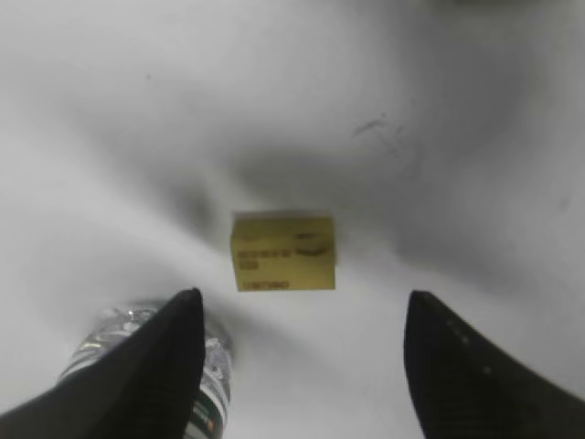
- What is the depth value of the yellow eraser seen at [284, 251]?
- It's 14.0 cm away.
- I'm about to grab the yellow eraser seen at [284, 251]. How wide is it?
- roughly 3.3 cm
